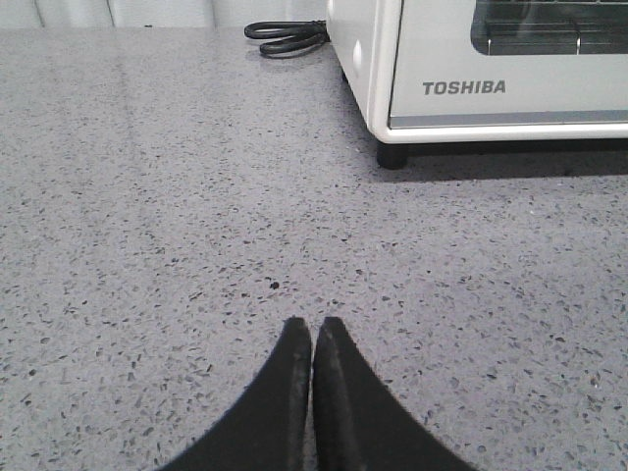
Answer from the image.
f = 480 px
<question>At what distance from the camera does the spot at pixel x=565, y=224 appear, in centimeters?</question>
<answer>That's 23.0 centimeters.</answer>
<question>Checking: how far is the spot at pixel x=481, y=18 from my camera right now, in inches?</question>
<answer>Approximately 8.5 inches.</answer>
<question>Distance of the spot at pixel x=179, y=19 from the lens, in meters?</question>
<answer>I'd say 0.536 meters.</answer>
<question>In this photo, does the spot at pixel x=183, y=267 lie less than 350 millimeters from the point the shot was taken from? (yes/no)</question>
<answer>Yes</answer>
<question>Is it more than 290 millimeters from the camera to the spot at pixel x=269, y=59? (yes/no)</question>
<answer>Yes</answer>
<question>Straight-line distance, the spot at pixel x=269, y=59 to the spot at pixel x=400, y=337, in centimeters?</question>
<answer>Roughly 33.8 centimeters.</answer>
